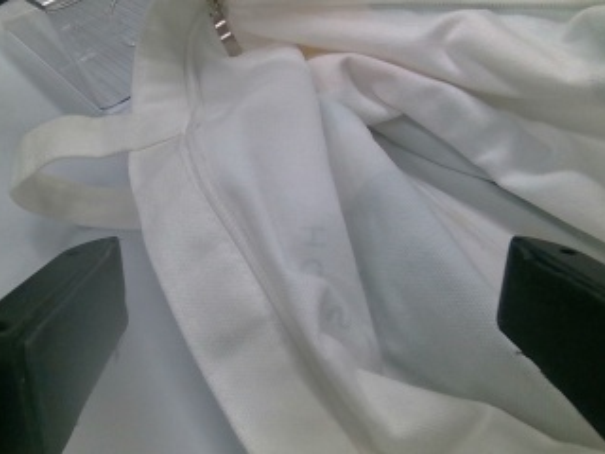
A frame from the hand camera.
The z-distance from the camera to point (38, 195) is 20.1 cm.
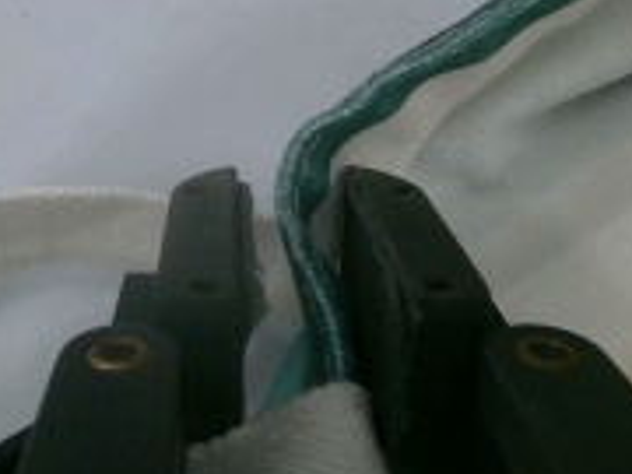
The z-distance from the camera to point (342, 366) is 9.4 cm.
